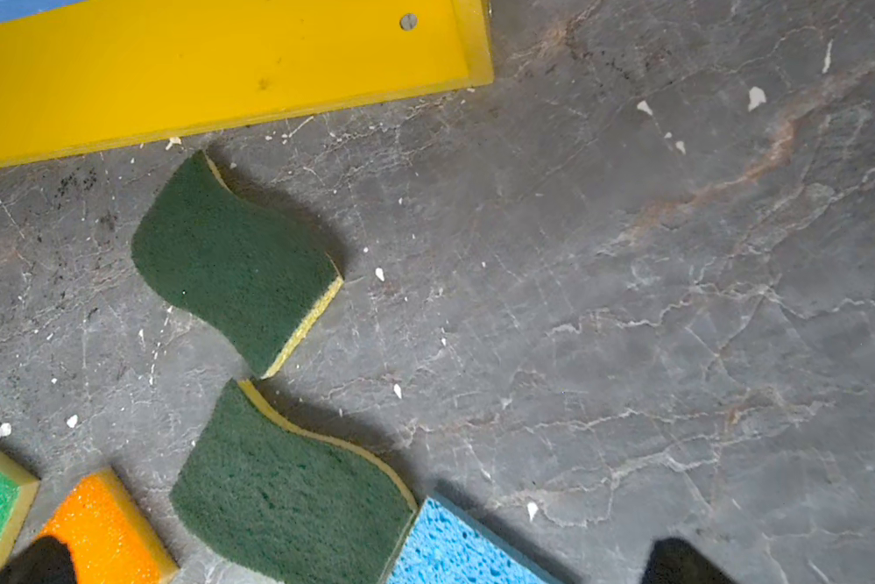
If you read the image row by row starting at the top edge, which of the orange sponge at 126,567 or the green sponge at 219,253 comes up first?
A. the green sponge
B. the orange sponge
A. the green sponge
Which direction, left or right, would a camera pan that heads toward the orange sponge at 126,567?
A. right
B. left
B. left
